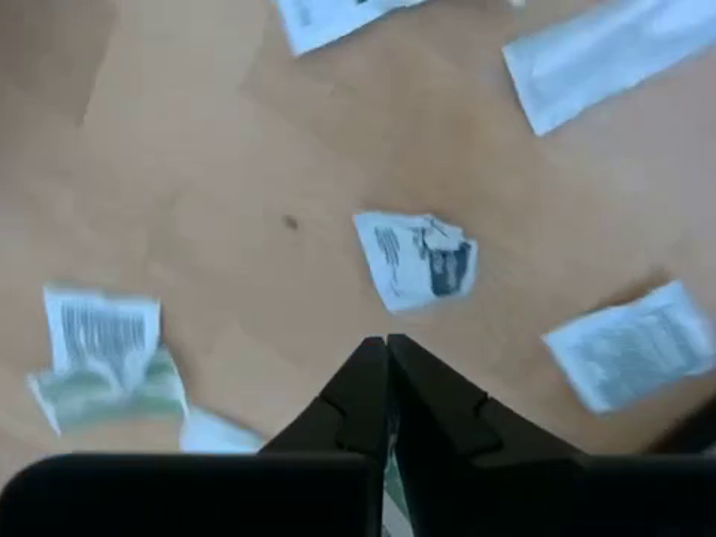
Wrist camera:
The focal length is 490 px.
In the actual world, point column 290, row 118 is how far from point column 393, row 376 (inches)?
Roughly 4.9 inches

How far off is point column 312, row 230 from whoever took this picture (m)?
Roughly 0.196 meters

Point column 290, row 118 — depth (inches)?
Roughly 7.0 inches

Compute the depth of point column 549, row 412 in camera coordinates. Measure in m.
Roughly 0.225 meters

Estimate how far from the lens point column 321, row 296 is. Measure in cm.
Roughly 20.9 centimeters

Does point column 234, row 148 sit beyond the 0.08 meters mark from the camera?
Yes

